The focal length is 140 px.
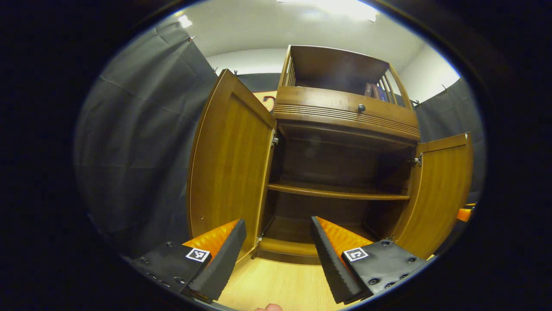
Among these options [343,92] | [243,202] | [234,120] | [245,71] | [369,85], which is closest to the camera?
[234,120]

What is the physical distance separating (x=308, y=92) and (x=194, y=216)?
19.51 inches

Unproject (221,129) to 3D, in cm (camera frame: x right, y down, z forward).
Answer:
(-8.4, -5.0, 19.6)

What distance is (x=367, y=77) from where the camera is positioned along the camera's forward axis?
605 millimetres

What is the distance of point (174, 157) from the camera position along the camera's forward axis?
74.3cm

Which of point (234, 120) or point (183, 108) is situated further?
point (183, 108)

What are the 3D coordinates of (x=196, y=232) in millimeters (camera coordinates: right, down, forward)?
(-119, 126, 152)

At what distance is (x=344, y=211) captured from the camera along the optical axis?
2.279 ft

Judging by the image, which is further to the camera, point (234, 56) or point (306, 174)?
point (234, 56)

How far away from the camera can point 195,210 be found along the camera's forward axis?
0.511 ft

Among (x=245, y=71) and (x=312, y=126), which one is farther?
(x=245, y=71)

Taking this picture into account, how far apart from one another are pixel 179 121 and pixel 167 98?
21.2cm

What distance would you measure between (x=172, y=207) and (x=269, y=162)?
0.84m

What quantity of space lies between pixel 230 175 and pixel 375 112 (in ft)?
1.62

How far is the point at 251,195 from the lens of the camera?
344 millimetres

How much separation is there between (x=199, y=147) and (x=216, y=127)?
4.5 centimetres

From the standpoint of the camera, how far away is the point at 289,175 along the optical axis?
758mm

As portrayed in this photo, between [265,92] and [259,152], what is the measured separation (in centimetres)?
87.3

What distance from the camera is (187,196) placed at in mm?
150

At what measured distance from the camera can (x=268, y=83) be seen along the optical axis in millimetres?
1037

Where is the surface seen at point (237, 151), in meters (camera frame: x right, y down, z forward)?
(-0.074, -0.015, 0.256)

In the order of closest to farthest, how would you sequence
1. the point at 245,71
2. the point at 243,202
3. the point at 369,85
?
1. the point at 243,202
2. the point at 369,85
3. the point at 245,71

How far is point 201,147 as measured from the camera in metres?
0.16
